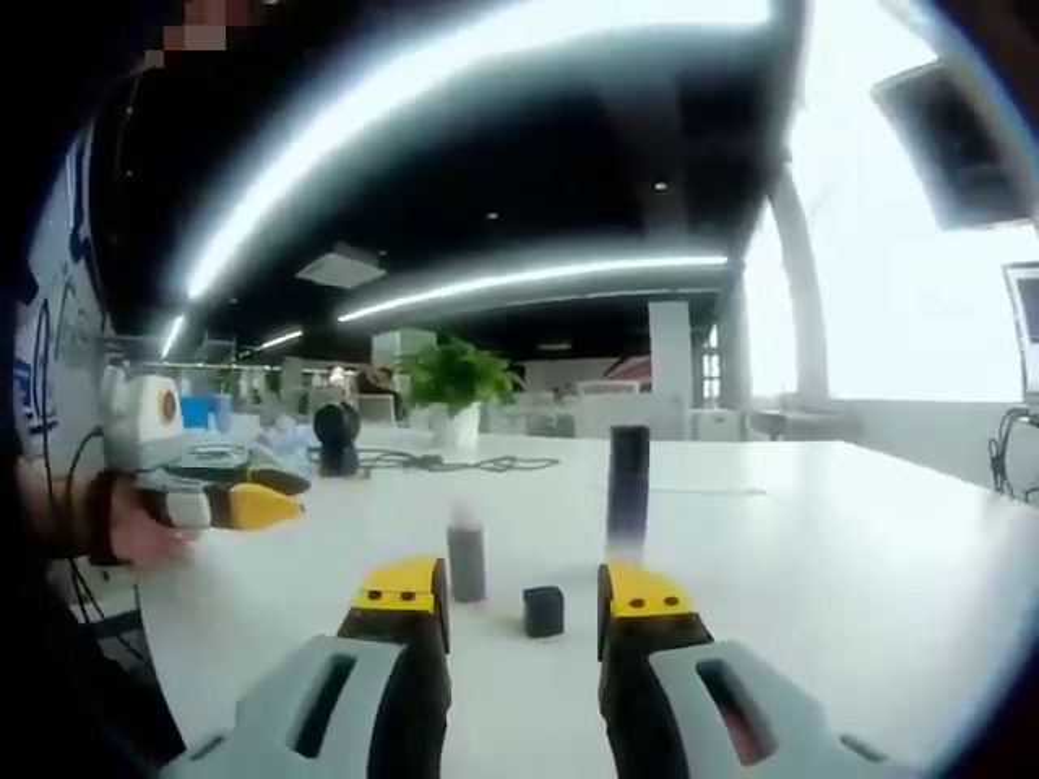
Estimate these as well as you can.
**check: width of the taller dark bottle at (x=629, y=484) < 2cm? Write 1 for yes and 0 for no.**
0

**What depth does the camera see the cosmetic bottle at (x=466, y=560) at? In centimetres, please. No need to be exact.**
22cm.

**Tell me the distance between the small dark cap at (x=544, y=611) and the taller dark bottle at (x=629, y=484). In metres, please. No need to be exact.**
0.11m.

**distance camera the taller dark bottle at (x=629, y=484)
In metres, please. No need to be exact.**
0.25m.

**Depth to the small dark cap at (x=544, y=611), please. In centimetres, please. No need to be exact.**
18cm.

